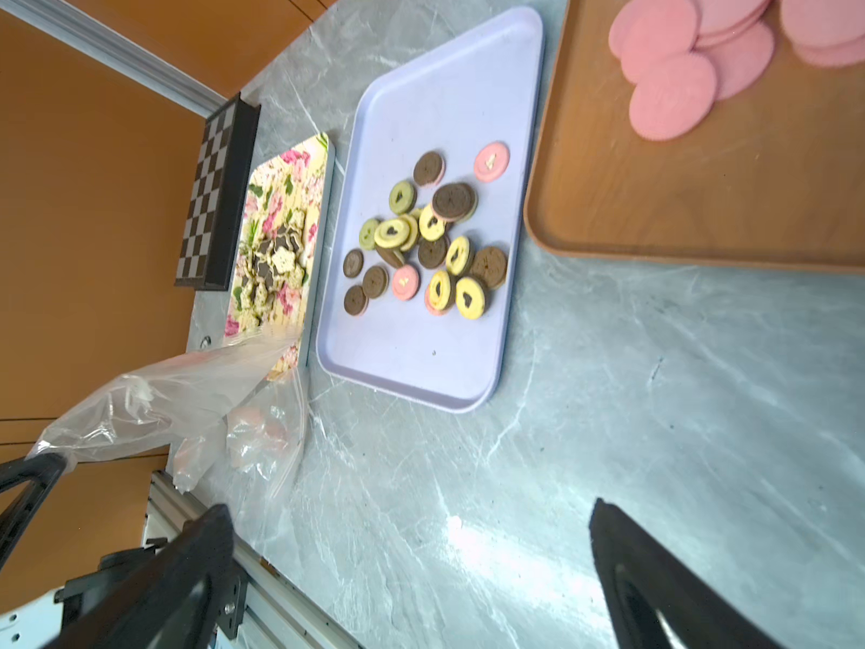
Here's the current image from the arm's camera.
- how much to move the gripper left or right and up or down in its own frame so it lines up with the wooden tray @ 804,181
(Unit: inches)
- Move 7.5 inches right and 2.5 inches up.
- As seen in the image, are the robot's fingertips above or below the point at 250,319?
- The robot's fingertips appear below the point at 250,319 in the image.
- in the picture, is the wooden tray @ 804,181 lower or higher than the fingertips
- The wooden tray @ 804,181 is higher in the picture.
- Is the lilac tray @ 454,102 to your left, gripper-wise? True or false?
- False.
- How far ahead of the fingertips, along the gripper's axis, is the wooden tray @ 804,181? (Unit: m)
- The wooden tray @ 804,181: 0.126 metres.
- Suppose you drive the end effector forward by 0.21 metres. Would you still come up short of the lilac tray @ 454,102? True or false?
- True.
